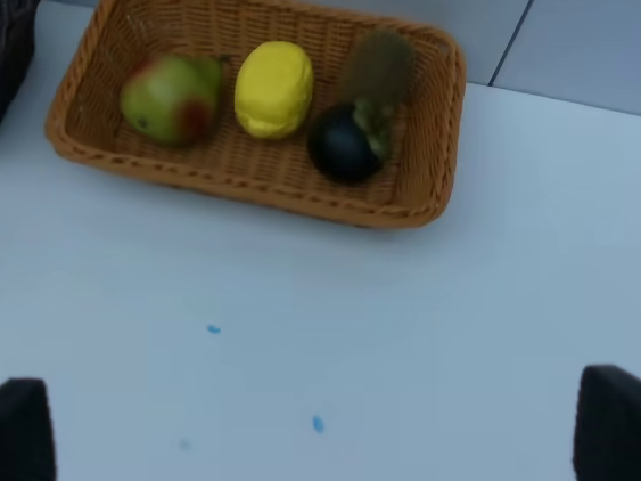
**Question:** Which has the narrower real-world width, the orange-tan basket at (149,11) or the lemon?
**Answer:** the lemon

**Question:** right or left: where does the lemon have to go to get to the orange-tan basket at (149,11)?
**Answer:** left

**Question:** Ignoring left and right, is the orange-tan basket at (149,11) up or down from the lemon in the picture?
**Answer:** up

